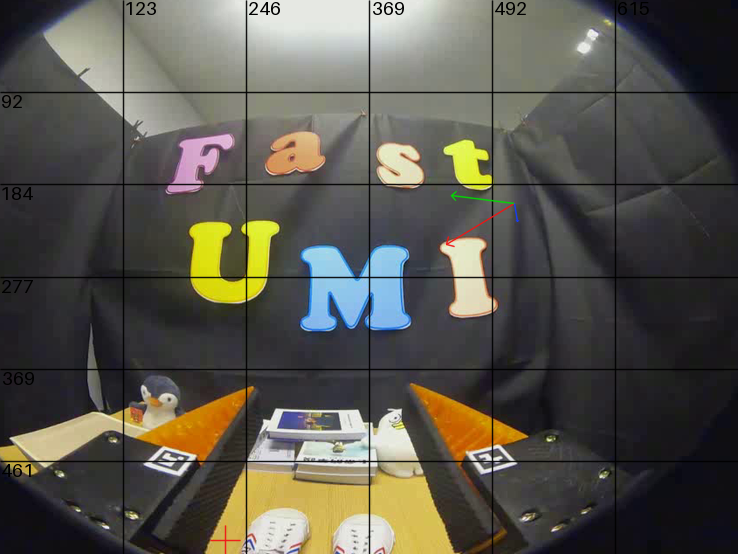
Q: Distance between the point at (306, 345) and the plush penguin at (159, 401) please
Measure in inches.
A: 20.1 inches
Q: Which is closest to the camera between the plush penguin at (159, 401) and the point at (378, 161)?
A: the plush penguin at (159, 401)
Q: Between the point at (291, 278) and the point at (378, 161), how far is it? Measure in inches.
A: 24.1 inches
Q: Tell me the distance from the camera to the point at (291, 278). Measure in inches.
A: 36.4 inches
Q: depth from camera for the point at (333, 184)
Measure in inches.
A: 39.2 inches
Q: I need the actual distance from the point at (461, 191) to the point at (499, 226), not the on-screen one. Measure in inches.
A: 8.3 inches
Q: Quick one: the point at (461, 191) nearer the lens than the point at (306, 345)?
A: no
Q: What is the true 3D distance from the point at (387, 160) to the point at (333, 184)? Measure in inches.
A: 9.8 inches
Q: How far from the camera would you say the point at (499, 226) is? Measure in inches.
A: 39.0 inches
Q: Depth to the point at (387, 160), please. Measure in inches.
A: 40.8 inches
